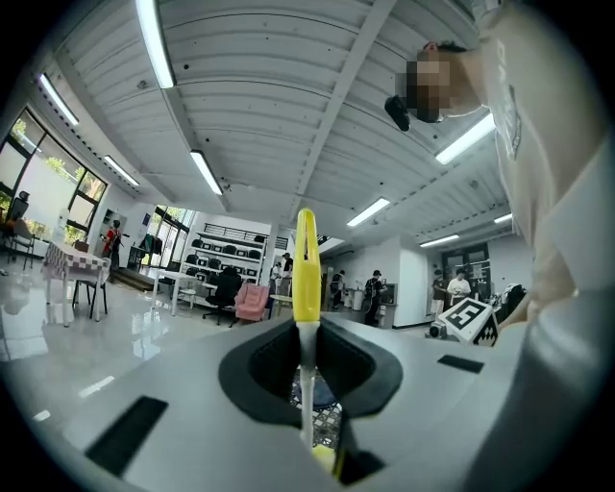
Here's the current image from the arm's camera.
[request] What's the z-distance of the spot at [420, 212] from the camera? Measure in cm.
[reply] 282.0 cm
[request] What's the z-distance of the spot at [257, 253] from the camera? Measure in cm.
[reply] 348.1 cm
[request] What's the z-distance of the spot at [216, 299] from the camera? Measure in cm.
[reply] 259.7 cm
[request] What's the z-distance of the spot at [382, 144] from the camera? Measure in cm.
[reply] 154.7 cm
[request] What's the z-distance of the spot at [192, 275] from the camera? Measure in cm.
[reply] 308.8 cm
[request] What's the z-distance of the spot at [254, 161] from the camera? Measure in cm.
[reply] 217.3 cm
